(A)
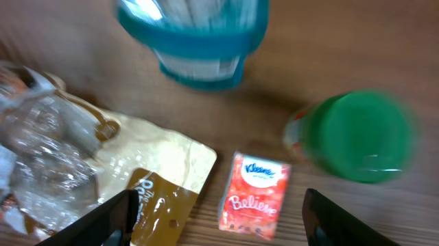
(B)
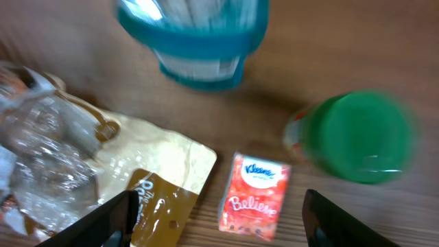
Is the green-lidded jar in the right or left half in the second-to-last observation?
right
